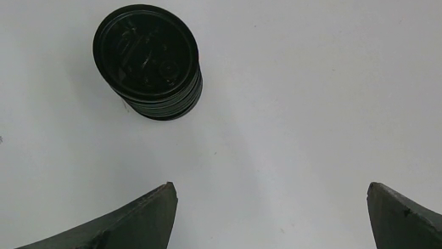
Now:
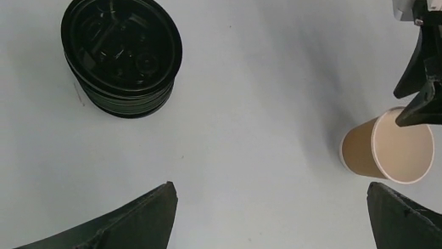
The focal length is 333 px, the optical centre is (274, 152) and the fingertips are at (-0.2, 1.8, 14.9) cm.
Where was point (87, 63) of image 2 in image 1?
[120, 75]
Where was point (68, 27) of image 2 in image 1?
[98, 48]
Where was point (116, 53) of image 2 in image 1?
[142, 64]
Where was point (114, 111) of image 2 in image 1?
[150, 115]
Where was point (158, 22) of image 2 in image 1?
[175, 30]
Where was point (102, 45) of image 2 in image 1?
[130, 58]
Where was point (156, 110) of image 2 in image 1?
[188, 110]
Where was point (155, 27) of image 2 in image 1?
[174, 35]
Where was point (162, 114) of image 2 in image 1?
[195, 114]
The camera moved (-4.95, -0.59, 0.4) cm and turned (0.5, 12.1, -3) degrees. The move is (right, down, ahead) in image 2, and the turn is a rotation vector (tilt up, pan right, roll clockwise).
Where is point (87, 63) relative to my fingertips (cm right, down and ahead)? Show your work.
Match in image 1: (120, 75)
Lens distortion: small
With the camera's turn undone = (120, 75) rotated by (-0.5, -12.1, 3) degrees = (29, 57)
Shift in x = 29 - 87 = -58 px
Pixels from centre = 29 - 274 = -245 px
Depth = (focal length * move right - pixels from centre * move ahead) / shift = (333 * (-4.95) - (-245) * 0.4) / (-58) = (-1648.35 - (-98)) / (-58) = -1550.35 / (-58) = 26.7 cm
Right of the camera: about -15.2 cm
Down from the camera: about -7.2 cm
From the fingertips = (right, down, depth) - fingertips = (-15.2, -7.2, 26.7) - (-0.2, 1.8, 14.9) = (-15.0, -9.0, 11.8) cm
Between the fingers? no
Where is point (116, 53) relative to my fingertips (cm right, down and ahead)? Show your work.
Match in image 1: (142, 64)
Lens distortion: small
With the camera's turn undone = (142, 64) rotated by (-0.5, -12.1, 3) degrees = (58, 48)
Shift in x = 58 - 116 = -58 px
Pixels from centre = 58 - 274 = -216 px
Depth = (focal length * move right - pixels from centre * move ahead) / shift = (333 * (-4.95) - (-216) * 0.4) / (-58) = (-1648.35 - (-86.4)) / (-58) = -1561.95 / (-58) = 26.9 cm
Right of the camera = (x - centre x) * depth / focal length = (116 - 274) * 26.9 / 333 = -12.8 cm
Down from the camera = (y - centre y) * depth / focal length = (53 - 152) * 26.9 / 333 = -8.0 cm
From the fingertips = (right, down, depth) - fingertips = (-12.8, -8.0, 26.9) - (-0.2, 1.8, 14.9) = (-12.6, -9.8, 12.0) cm
Between the fingers? no
